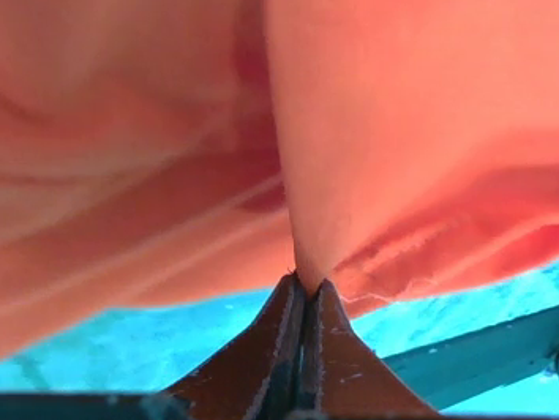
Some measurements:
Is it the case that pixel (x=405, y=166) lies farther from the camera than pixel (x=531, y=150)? No.
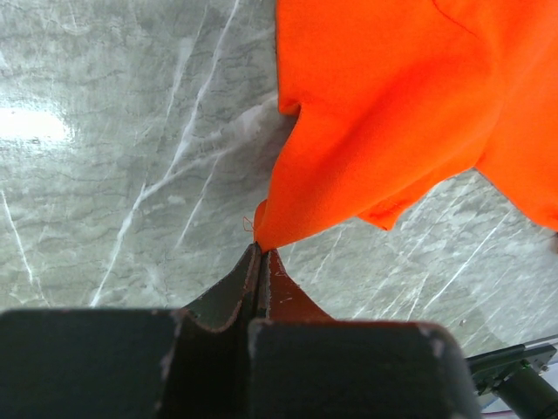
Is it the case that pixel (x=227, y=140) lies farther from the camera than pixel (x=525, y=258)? No.
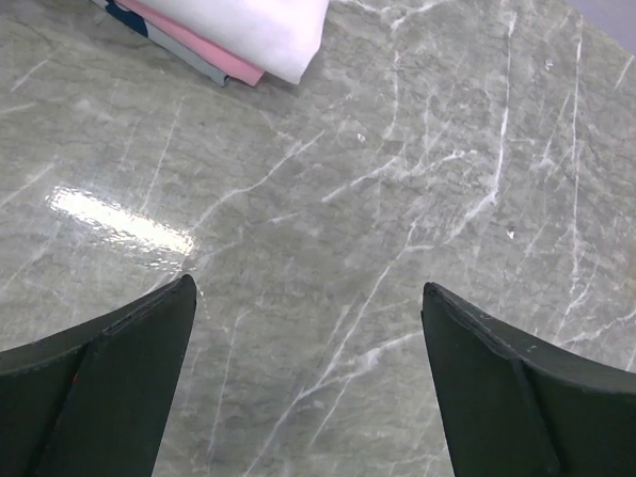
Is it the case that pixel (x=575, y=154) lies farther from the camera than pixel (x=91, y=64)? Yes.
